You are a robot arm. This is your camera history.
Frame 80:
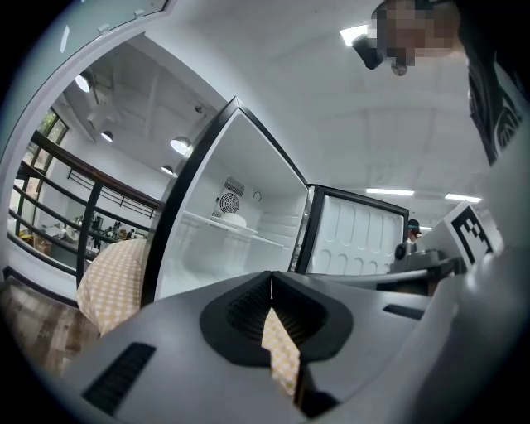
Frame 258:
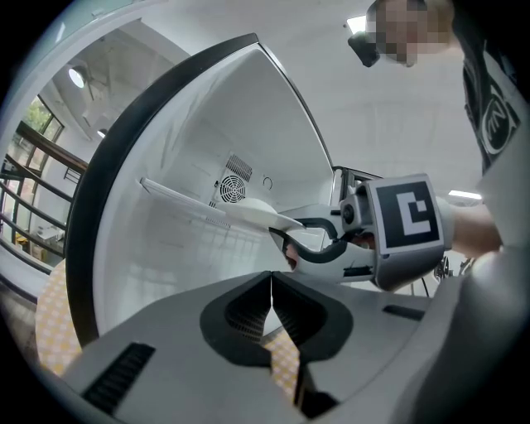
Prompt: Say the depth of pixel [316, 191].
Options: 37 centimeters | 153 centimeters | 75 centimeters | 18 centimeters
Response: 37 centimeters

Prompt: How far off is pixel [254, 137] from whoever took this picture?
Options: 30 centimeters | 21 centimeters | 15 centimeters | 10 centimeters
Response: 30 centimeters

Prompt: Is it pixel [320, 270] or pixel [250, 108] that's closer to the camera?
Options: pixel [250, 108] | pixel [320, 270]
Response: pixel [320, 270]

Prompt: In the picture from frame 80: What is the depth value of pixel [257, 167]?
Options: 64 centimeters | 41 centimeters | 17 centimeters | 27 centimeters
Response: 41 centimeters

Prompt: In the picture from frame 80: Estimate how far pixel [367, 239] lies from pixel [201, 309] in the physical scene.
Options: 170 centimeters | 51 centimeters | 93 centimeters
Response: 51 centimeters

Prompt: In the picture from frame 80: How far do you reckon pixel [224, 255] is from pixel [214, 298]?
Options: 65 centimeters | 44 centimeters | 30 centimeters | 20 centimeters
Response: 44 centimeters

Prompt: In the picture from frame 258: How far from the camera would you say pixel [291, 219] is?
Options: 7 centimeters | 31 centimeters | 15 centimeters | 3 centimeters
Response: 15 centimeters

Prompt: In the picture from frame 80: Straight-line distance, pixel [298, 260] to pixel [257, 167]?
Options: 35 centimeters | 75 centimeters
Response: 35 centimeters

